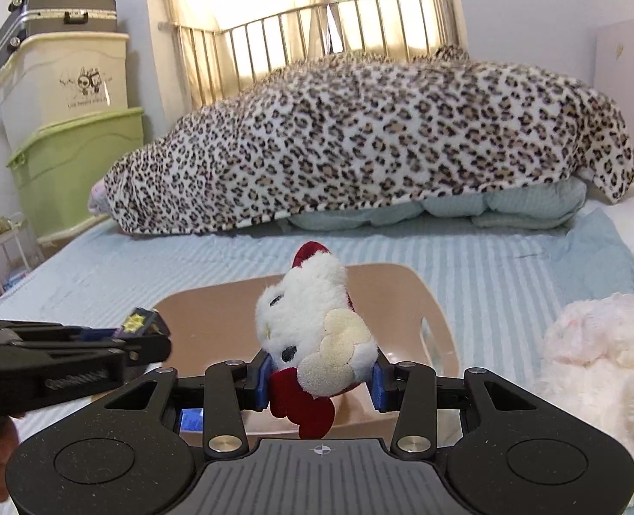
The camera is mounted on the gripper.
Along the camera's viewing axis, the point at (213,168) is 28.3 in out.
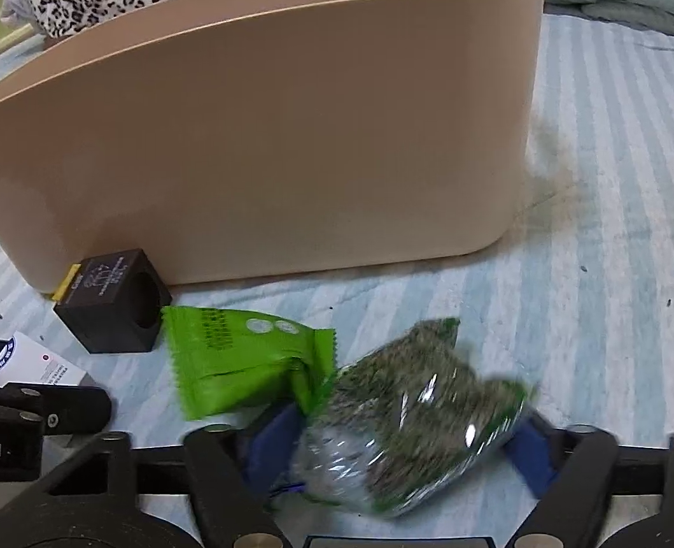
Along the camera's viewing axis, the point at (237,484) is 2.9 in out.
